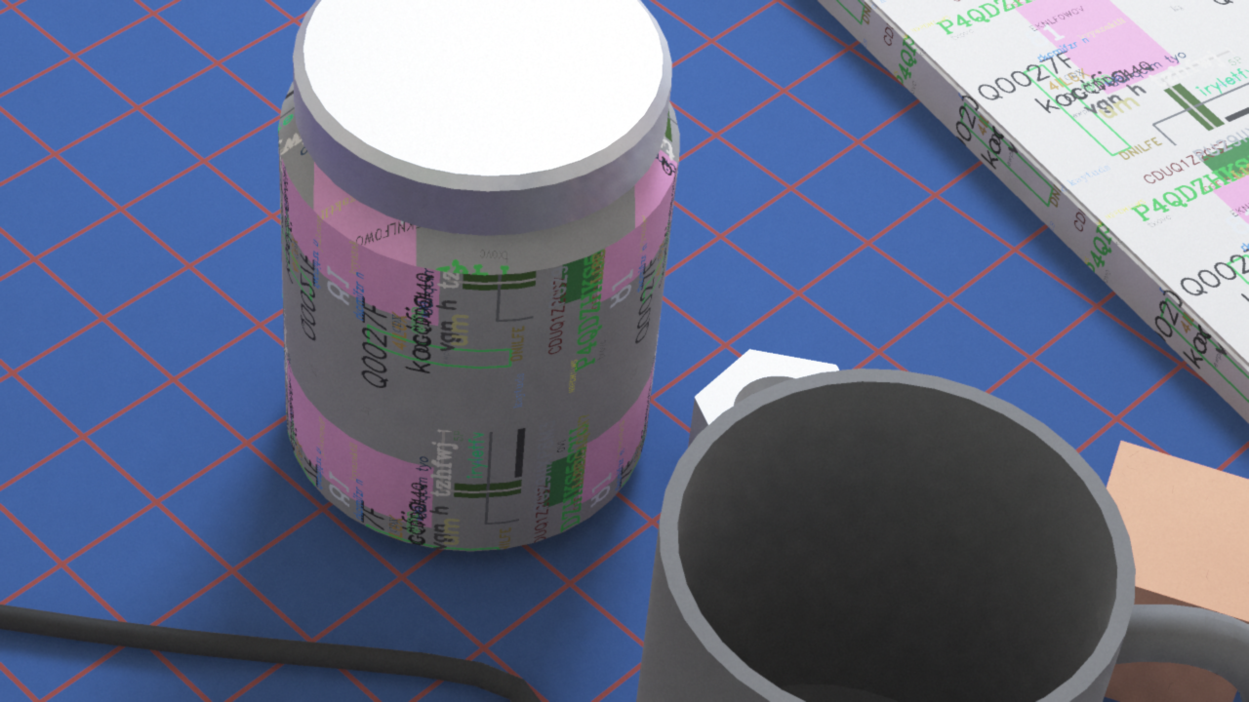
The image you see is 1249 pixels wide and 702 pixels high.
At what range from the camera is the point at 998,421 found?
1.551ft

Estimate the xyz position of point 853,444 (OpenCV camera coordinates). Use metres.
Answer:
(0.040, 0.016, 0.486)

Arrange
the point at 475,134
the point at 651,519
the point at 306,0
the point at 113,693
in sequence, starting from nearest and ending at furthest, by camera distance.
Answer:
1. the point at 475,134
2. the point at 113,693
3. the point at 651,519
4. the point at 306,0

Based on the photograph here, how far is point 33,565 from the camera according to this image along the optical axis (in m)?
0.550

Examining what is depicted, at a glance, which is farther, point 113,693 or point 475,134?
point 113,693

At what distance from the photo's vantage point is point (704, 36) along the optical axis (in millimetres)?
675

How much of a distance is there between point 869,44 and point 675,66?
49 mm

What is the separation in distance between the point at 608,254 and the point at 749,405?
5.1 cm

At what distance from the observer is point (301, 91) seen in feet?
1.631

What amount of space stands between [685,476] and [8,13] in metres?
0.279

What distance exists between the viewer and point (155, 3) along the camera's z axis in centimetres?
66.8

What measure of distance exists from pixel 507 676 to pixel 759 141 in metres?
0.171

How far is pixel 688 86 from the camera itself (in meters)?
0.662

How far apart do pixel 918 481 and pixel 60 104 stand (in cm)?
25.1

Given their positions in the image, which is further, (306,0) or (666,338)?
(306,0)

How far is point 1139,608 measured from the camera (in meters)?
0.460

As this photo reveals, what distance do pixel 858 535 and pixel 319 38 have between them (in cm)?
13.5

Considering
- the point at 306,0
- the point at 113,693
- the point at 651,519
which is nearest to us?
the point at 113,693

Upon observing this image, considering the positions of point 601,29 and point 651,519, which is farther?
point 651,519

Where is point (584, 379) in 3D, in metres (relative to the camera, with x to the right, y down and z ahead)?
(-0.008, 0.005, 0.525)

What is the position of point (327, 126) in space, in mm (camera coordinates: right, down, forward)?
(-53, -40, 491)

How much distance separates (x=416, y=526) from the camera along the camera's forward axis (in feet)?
1.799

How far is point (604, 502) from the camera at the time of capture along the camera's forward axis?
562 mm
